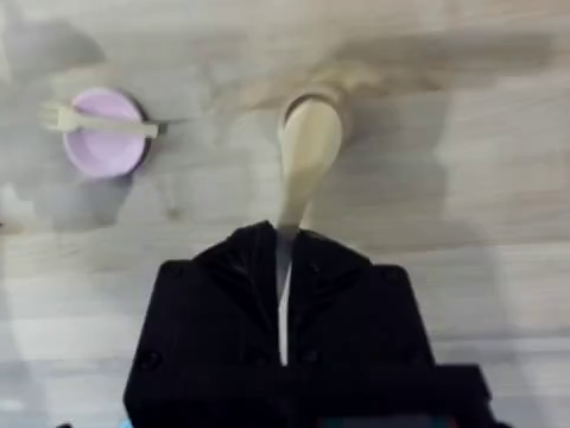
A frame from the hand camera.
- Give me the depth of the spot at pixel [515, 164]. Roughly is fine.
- About 37 cm.
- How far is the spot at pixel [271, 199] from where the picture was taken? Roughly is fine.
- About 40 cm.
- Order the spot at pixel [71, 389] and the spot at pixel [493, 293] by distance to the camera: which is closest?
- The spot at pixel [493, 293].
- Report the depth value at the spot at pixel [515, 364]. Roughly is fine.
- About 40 cm.
